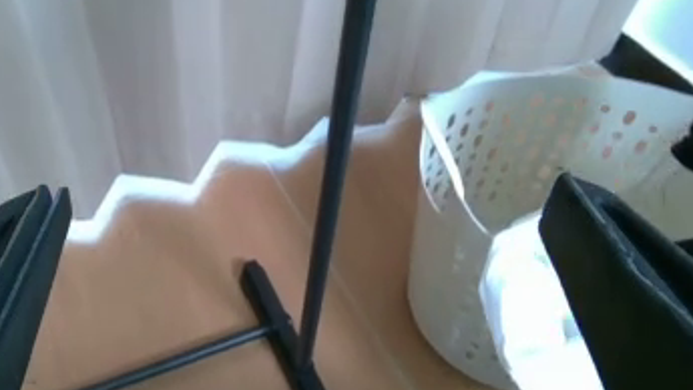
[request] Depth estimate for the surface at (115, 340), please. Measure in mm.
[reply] It's about 967 mm away.
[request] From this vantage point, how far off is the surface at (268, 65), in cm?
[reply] About 108.9 cm from the camera.
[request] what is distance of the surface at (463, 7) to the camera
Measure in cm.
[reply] Around 123.3 cm.
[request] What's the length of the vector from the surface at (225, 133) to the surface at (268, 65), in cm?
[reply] Approximately 16.5 cm.
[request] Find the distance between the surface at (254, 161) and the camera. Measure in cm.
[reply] Approximately 124.9 cm.
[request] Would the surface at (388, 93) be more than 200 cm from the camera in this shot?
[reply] No
